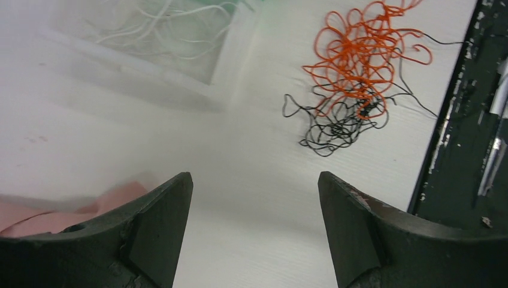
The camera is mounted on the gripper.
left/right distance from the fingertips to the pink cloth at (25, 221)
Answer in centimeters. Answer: 25 left
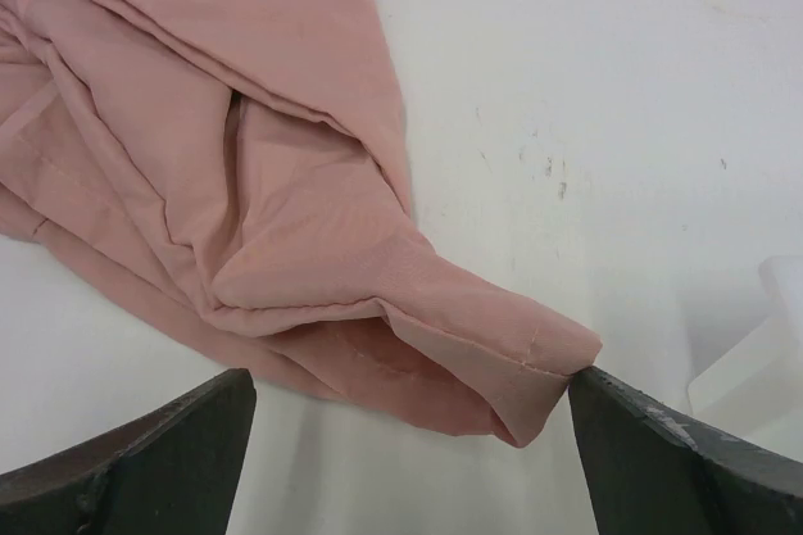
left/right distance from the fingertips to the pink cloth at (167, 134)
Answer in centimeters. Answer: 10 left
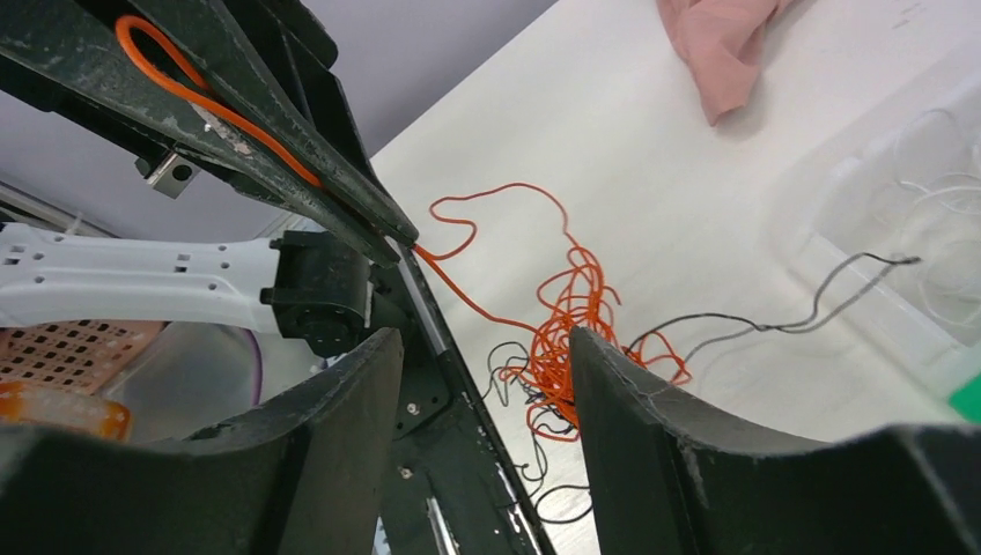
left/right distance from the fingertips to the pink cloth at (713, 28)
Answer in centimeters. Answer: 19 right
